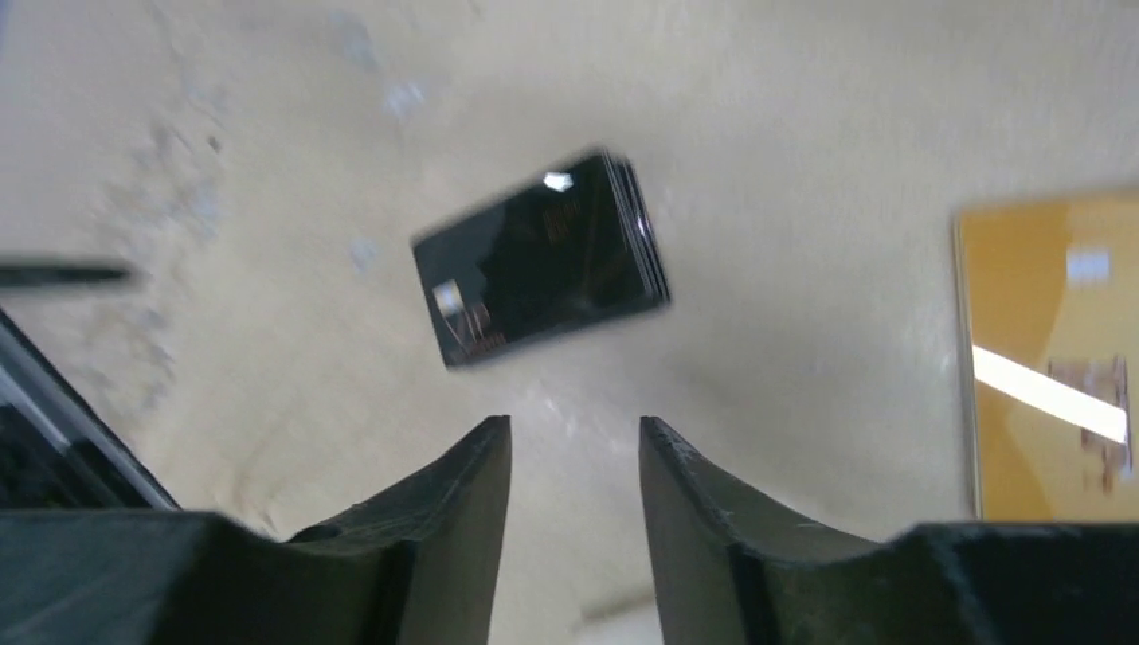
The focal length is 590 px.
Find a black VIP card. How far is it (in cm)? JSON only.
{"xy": [539, 268], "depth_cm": 20.8}
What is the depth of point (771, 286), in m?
0.187
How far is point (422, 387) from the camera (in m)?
0.245
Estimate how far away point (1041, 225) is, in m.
0.150
